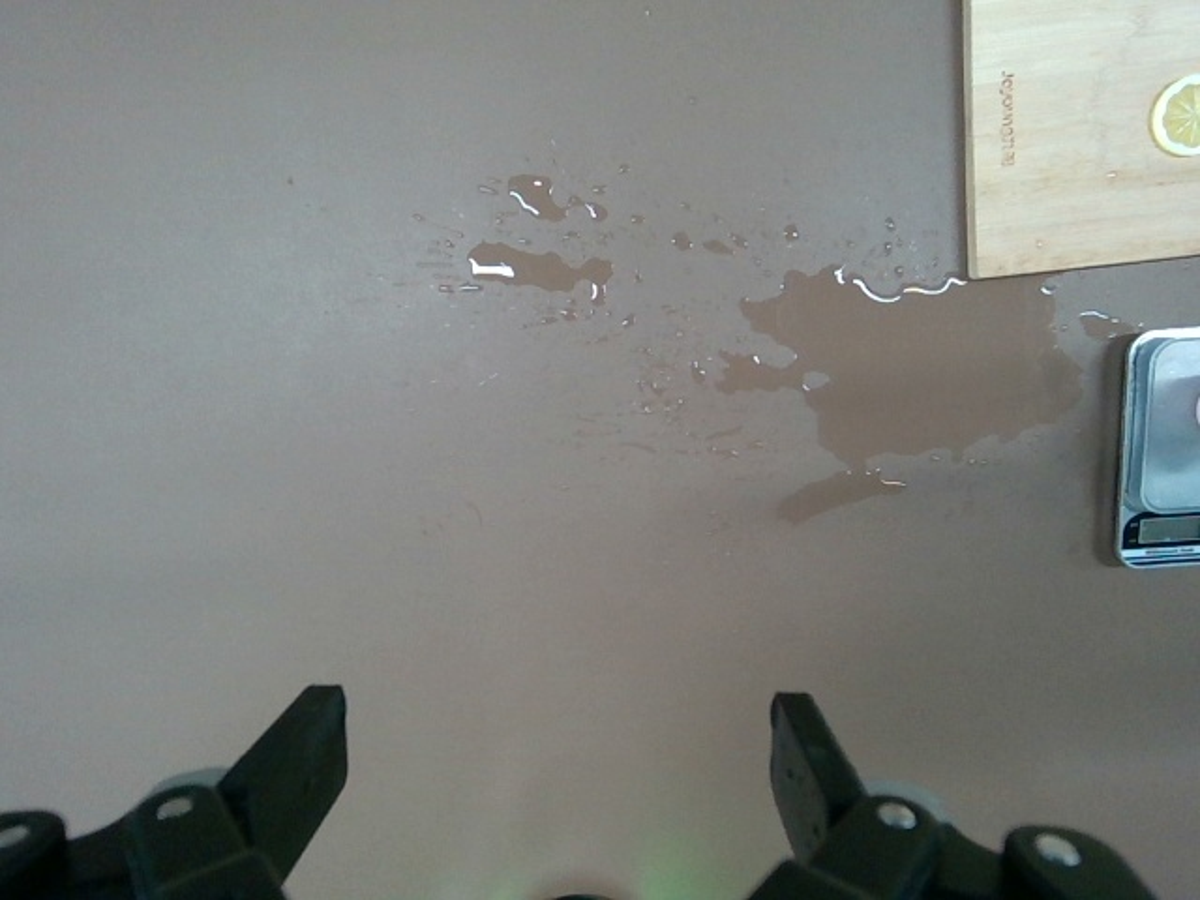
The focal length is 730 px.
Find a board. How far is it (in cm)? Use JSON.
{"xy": [1073, 186], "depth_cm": 56.9}
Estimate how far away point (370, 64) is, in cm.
57.0
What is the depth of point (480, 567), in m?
0.646
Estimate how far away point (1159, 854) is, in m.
0.694
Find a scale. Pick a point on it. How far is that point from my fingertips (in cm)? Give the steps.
Where the fingertips would meet: at (560, 732), depth ~ 16.4 cm
Scale: at (1159, 407), depth ~ 57.9 cm
Forward = object depth - fingertip depth = 57.9 - 16.4 = 41.5 cm
Right of the fingertips ~ 45.5 cm
Down from the fingertips ~ -10.3 cm
Distance = sqrt(forward**2 + right**2 + down**2) = sqrt(41.5**2 + 45.5**2 + (-10.3)**2) = 62.4 cm
